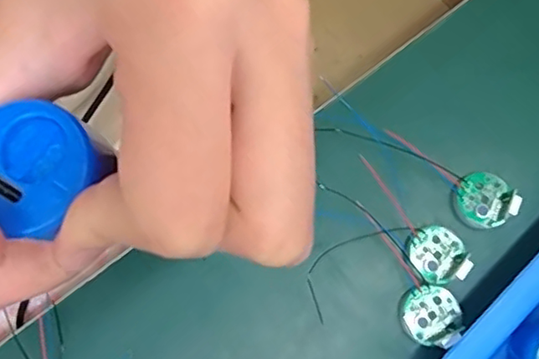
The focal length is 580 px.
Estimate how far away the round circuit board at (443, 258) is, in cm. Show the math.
Opposite edges: (405, 255), (469, 255)
Physical span ≈ 2.8 cm
Span in the image = 469 - 405 = 64 px
Distance from the camera = focal length · physical span / span in the image = 580 · 2.8 / 64 = 25.4 cm
